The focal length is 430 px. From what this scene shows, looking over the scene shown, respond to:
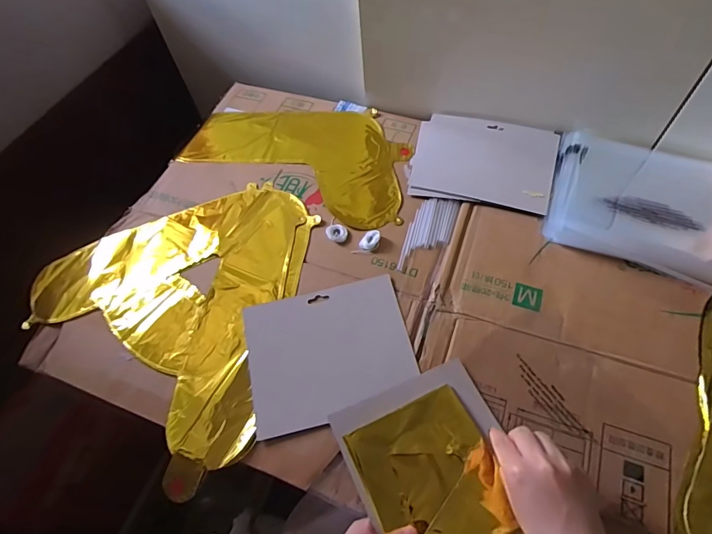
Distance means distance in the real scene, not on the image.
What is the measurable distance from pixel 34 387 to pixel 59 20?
0.836 m

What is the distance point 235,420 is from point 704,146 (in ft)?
2.488

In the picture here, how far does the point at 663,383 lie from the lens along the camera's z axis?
47.9cm

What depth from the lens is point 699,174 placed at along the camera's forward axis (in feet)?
2.114

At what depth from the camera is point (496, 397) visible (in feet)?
1.593

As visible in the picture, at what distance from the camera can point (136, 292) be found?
592 mm

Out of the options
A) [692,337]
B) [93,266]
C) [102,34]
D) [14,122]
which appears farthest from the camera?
[102,34]

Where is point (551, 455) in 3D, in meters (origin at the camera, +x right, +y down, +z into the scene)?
(0.171, 0.165, 0.375)

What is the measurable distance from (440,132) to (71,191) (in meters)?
0.883

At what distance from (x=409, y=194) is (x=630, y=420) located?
394 mm

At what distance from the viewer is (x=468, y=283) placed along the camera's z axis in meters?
0.559

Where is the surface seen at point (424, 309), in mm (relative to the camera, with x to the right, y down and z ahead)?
(87, 54, 546)

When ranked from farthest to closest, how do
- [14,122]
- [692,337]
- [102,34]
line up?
[102,34] → [14,122] → [692,337]

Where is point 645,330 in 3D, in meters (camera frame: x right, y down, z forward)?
(0.348, 0.076, 0.513)

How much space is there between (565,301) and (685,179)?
329mm

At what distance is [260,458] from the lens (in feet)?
1.552

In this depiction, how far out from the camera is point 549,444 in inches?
15.30

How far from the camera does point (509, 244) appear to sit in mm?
585

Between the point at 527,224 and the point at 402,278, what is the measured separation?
19.7 centimetres

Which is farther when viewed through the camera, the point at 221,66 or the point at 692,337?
the point at 221,66

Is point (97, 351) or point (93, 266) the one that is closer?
point (97, 351)

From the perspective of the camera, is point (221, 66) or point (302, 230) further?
point (221, 66)

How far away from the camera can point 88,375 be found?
536 millimetres
